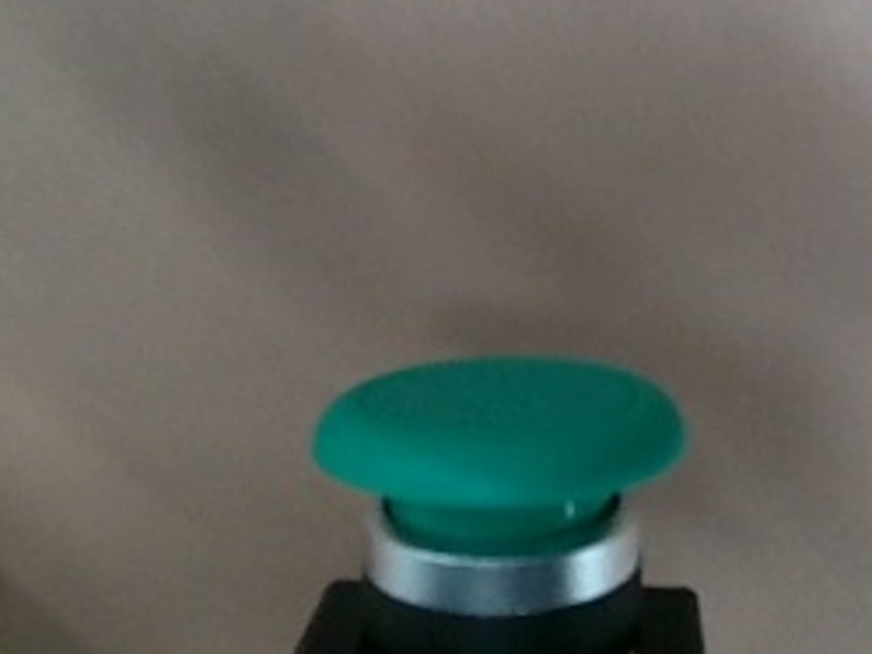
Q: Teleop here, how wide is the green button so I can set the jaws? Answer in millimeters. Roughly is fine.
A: Probably around 38 millimeters.
